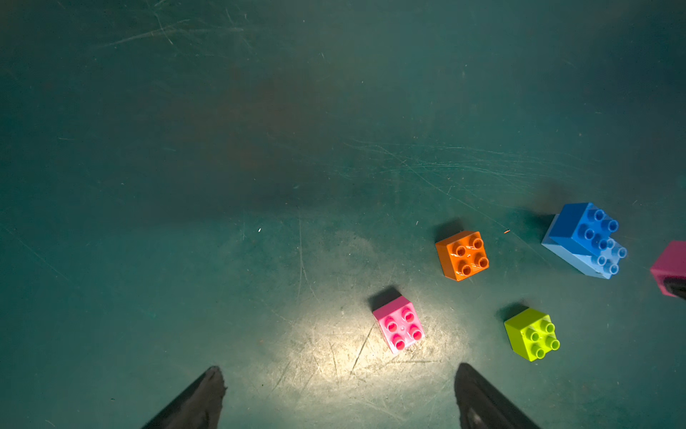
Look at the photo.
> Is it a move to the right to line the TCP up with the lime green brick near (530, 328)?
yes
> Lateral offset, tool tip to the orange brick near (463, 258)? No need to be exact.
right by 0.10 meters
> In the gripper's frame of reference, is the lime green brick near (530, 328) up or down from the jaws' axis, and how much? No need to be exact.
down by 0.09 meters
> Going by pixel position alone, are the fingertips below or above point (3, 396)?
above
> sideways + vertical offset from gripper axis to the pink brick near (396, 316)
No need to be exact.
right by 0.05 meters, then down by 0.06 meters
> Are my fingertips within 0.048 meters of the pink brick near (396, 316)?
no
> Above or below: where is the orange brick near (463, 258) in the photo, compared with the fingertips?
above
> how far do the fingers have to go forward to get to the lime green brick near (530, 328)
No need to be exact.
0.09 meters
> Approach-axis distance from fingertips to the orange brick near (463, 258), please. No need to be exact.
0.11 meters
